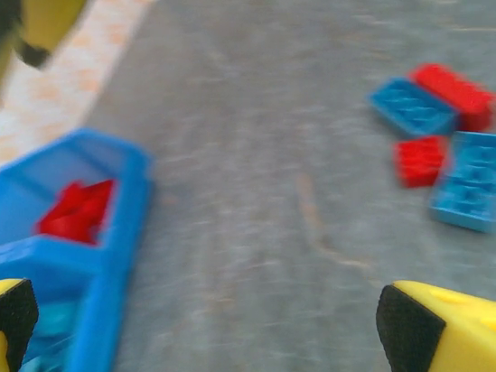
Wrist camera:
To sit in the horizontal centre of the image, should the red lego seen at (463, 94) move right or left?
1) left 2) right
Answer:
1
Can you tell me which way the gripper should slide sideways to line up with the blue lego seen at (410, 109)?
1) left 2) right
Answer:
2
